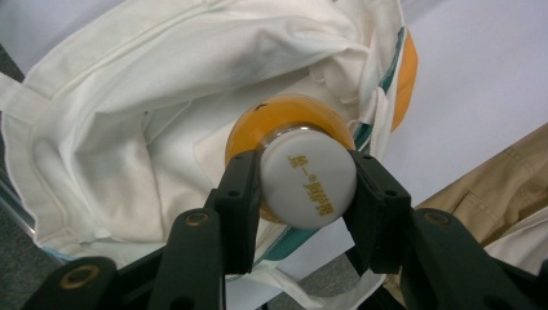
Prompt: Find which of the spot at pixel (337,32) and the white cap at (308,185) lies farther from the camera.
[A] the white cap at (308,185)
[B] the spot at pixel (337,32)
Response: B

Prompt: Please tell me the depth of the spot at pixel (428,122) as seen from the camera.
[A] 288mm
[B] 139mm
Response: A

Prompt: Estimate the camera's range to the spot at pixel (376,92).
[A] 167mm
[B] 91mm
Response: A

Prompt: What depth does the camera see the spot at pixel (290,111) at?
[A] 259mm
[B] 544mm
[C] 123mm
Response: C

Prompt: Distance of the spot at pixel (398,187) from the lens?
[A] 31mm
[B] 78mm
[C] 124mm
[D] 50mm
Response: B

Prompt: Estimate the camera's range to the spot at pixel (353,62).
[A] 113mm
[B] 383mm
[C] 208mm
Response: C

